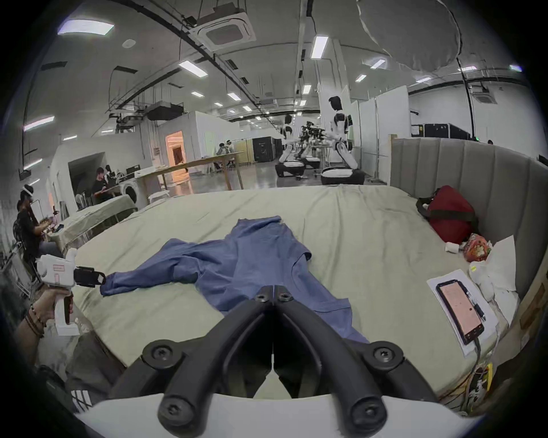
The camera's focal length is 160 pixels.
Distance of the surface at (217, 262) from camera < 0.25 m? Write 1 for yes and 0 for no.
0
How far back from the lens is the surface at (319, 251), in metres?
0.41
How far from the camera would you say the surface at (411, 279) is, in metres?
0.26
Where along the depth axis is the surface at (293, 86), counting from the camera, in metres?
6.14
depth from camera for the surface at (245, 101)
(Unit: metres)
6.43
Hey, which is nearer the camera, the surface at (287, 152) or the surface at (310, 78)?
surface at (287, 152)
In the actual world, the surface at (287, 152) is how far from the surface at (319, 251), in metres?
3.64
